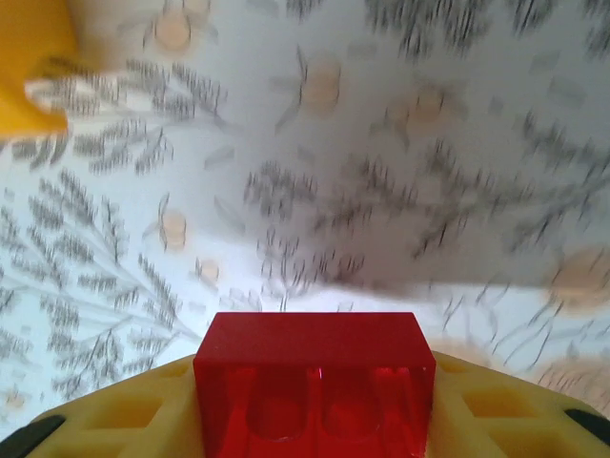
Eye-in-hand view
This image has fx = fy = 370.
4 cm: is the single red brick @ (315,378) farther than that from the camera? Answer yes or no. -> Yes
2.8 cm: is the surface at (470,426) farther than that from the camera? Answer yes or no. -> Yes
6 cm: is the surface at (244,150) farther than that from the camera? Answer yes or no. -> Yes
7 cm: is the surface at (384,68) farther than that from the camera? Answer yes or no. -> Yes
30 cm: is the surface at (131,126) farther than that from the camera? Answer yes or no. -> No
